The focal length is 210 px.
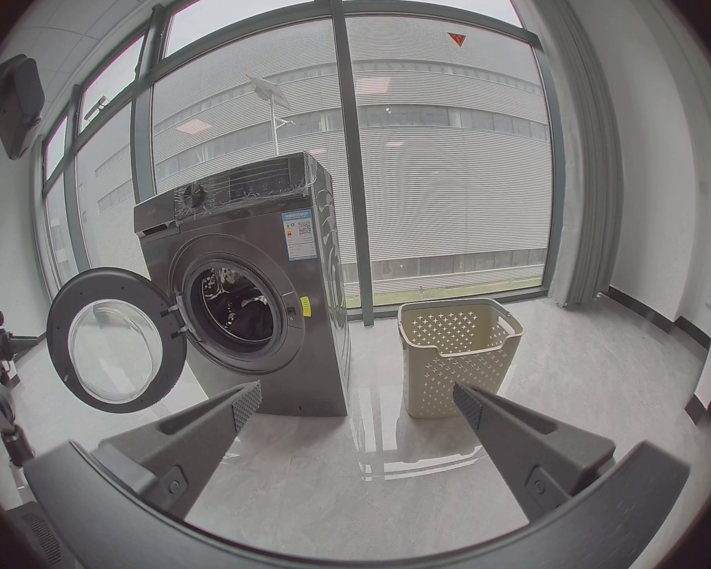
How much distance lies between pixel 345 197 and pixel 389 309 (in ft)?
2.430

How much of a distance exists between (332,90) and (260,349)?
133.8cm

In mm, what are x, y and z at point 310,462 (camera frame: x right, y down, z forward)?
(-139, 566, 530)

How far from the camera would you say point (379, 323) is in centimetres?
129.0

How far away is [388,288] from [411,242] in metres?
0.326

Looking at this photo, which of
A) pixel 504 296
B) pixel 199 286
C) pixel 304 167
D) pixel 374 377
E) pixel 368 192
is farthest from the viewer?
pixel 504 296

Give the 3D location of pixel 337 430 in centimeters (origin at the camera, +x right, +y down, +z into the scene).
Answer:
(-6.3, 51.4, 64.5)

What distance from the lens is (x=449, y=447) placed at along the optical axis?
0.529m

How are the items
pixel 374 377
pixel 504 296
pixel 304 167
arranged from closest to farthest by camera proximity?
pixel 304 167 < pixel 374 377 < pixel 504 296

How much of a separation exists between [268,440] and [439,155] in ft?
5.070

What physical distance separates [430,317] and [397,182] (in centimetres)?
74.9

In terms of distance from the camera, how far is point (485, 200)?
1.101 m

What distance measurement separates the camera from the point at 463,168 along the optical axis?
1.027 metres

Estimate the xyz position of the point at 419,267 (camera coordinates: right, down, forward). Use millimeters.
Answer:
(399, -107, 1279)

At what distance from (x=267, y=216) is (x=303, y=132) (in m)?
0.904

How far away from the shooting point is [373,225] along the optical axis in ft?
3.779

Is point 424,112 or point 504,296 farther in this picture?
point 504,296

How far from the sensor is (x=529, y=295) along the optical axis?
1.326m

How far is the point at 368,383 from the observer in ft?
2.769

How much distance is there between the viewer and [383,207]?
3.650 ft

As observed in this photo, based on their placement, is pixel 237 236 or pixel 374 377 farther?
pixel 374 377

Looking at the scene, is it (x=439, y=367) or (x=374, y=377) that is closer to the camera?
(x=439, y=367)

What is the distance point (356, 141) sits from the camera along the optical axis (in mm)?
895
